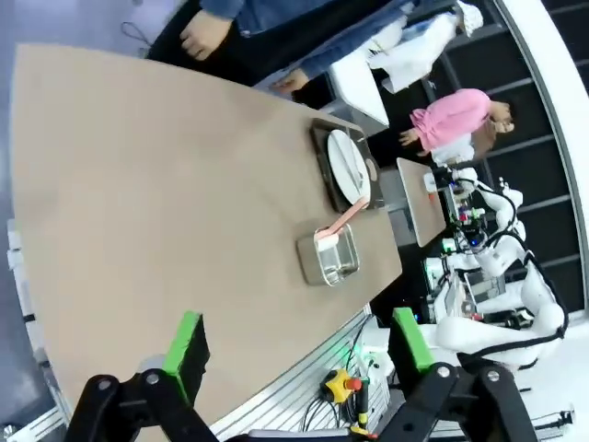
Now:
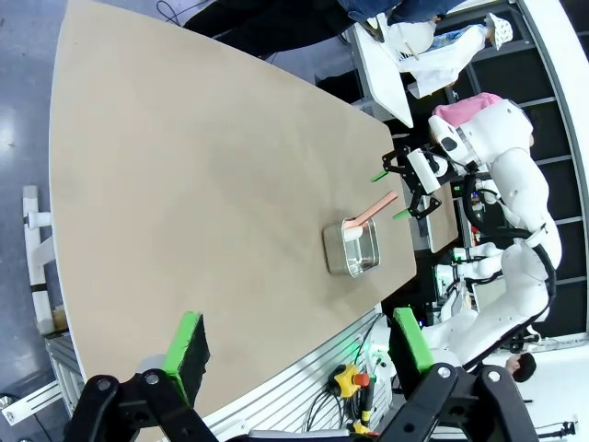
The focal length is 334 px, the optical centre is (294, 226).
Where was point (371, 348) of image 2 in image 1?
[362, 350]
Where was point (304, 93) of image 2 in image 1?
[268, 106]
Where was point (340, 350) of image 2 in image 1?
[331, 355]
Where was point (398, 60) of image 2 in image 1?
[367, 57]
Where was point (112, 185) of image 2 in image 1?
[79, 225]
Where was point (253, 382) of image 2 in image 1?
[237, 399]
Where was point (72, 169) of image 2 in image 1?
[39, 214]
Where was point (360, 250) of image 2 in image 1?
[338, 257]
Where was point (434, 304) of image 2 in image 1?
[428, 297]
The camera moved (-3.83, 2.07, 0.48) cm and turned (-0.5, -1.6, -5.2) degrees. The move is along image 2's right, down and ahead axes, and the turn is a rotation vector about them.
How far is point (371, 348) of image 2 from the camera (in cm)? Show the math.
Same point in image 1: (362, 350)
Lens distortion: too large to triangulate
Depth ≈ 110.3 cm
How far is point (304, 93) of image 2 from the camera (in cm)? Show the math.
Same point in image 1: (268, 106)
Lens distortion: too large to triangulate
Depth ≈ 75.3 cm
